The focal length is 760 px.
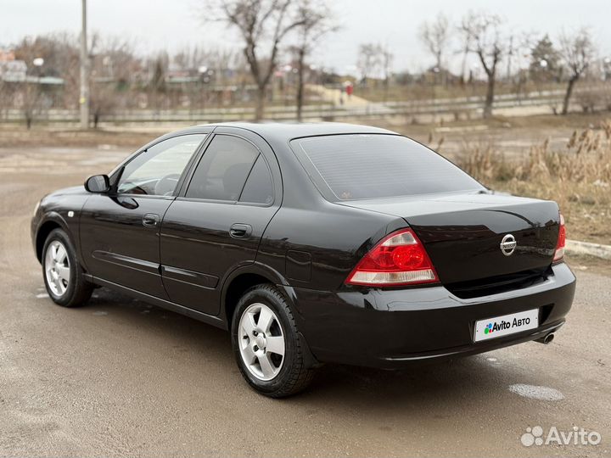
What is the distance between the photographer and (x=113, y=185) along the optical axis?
5.80 metres

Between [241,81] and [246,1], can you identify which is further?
[241,81]

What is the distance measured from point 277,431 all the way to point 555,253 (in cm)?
189

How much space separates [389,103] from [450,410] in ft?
221

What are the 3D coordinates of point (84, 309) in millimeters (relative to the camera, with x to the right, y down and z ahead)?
(-1818, 666, 6277)

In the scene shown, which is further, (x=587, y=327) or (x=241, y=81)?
(x=241, y=81)

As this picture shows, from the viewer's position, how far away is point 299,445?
12.1 feet

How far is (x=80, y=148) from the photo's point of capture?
26.5 m

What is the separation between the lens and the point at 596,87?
4528cm

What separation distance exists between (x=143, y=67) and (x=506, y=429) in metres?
77.5

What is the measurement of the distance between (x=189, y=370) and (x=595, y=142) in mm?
8603

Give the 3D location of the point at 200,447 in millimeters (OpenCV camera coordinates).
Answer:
(-503, 1048, 3662)

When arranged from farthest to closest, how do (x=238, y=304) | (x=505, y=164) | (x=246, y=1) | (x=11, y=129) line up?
(x=246, y=1), (x=11, y=129), (x=505, y=164), (x=238, y=304)

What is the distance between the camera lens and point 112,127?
1566 inches

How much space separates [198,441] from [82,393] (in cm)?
98

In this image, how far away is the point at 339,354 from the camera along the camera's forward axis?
3.91 metres

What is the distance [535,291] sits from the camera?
415cm

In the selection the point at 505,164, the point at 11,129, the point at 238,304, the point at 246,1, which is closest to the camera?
the point at 238,304

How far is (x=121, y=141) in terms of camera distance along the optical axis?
96.9 ft

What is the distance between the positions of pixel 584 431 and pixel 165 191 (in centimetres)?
302

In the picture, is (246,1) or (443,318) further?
(246,1)

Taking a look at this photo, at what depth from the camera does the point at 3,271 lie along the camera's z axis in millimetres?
7652

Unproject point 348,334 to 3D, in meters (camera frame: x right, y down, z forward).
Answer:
(0.22, 0.53, 3.83)
